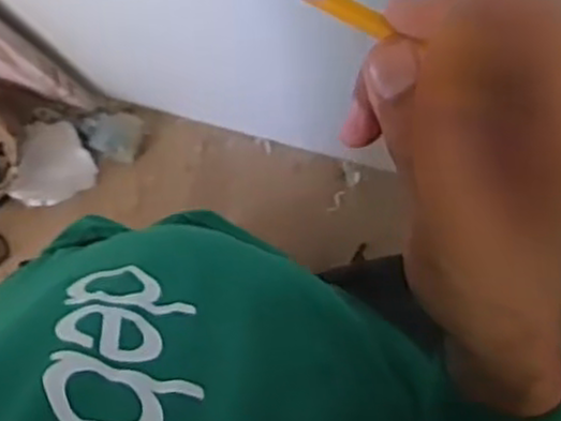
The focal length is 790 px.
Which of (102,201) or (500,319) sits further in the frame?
(102,201)

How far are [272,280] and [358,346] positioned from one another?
68 millimetres

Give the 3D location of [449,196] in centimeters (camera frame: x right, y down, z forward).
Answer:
(5.5, -0.4, 25.7)

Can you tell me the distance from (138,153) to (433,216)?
128.8 cm

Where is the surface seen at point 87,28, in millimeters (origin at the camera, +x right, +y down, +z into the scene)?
(-277, -260, 1152)

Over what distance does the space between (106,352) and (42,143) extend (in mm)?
1268

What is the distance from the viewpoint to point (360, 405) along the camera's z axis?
0.411 m

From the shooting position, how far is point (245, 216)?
4.980 ft

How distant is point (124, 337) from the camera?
34.6cm

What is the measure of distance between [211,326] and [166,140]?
115.2 cm

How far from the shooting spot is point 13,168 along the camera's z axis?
4.705 ft

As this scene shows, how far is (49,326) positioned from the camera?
340mm

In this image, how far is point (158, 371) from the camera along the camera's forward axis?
0.325 m

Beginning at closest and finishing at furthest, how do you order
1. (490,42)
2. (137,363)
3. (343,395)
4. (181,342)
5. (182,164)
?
(490,42) → (137,363) → (181,342) → (343,395) → (182,164)

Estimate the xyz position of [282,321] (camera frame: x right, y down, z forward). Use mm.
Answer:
(1, 58, 408)

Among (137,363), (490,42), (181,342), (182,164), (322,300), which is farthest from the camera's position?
(182,164)

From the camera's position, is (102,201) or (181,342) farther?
(102,201)

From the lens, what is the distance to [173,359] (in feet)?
1.116

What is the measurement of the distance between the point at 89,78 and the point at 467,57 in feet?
3.643

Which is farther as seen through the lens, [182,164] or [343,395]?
[182,164]

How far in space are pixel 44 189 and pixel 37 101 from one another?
6.70 inches

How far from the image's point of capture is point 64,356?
0.995 feet

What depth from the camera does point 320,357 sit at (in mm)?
414
